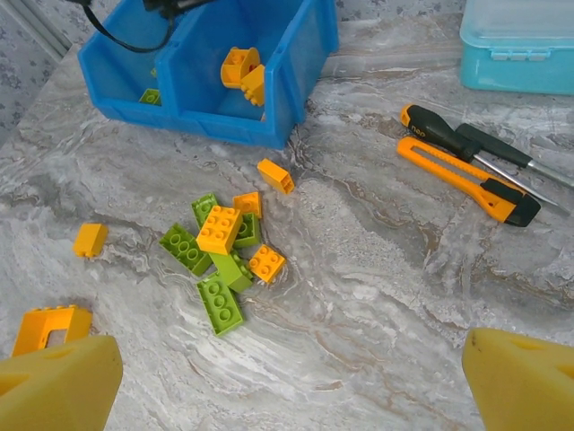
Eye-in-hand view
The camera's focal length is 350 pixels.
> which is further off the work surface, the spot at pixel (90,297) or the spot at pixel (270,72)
The spot at pixel (270,72)
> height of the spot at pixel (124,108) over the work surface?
55 millimeters
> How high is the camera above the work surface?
348 millimeters
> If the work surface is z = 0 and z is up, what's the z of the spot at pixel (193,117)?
56 millimeters
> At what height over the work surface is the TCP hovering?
252 millimeters
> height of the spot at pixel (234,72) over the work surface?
41 millimeters
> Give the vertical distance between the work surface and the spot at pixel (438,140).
18 millimeters
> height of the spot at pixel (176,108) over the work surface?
65 millimeters
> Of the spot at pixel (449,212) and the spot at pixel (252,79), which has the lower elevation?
The spot at pixel (449,212)
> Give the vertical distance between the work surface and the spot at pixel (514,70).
38 millimeters
